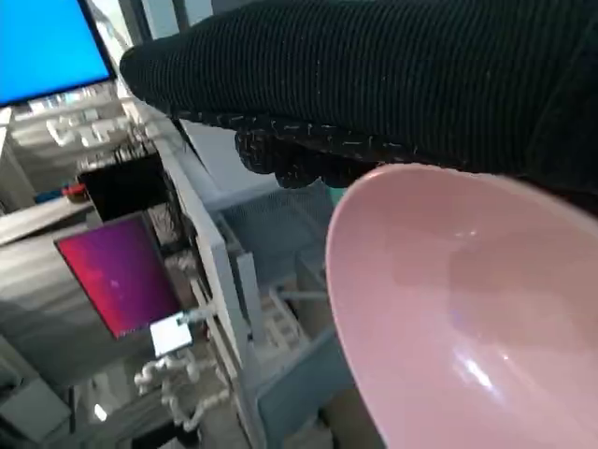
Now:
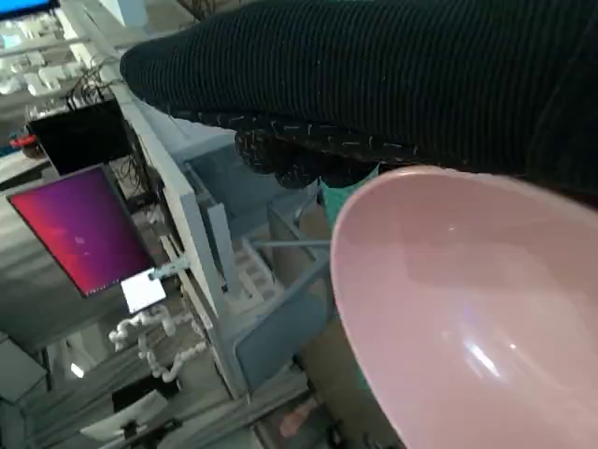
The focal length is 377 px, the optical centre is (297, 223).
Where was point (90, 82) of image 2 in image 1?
[136, 137]
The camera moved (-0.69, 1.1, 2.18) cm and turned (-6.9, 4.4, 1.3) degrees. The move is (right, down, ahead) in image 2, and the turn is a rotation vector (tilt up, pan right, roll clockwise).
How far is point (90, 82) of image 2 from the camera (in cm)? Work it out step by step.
Match in image 1: (136, 137)
Lens distortion: small
Corrected for the turn = (136, 137) rotated by (6.9, -4.4, -1.3) degrees = (91, 88)
Parallax in y = 88 - 82 = 6 px, too small to triangulate
Estimated depth ≈ 110.2 cm
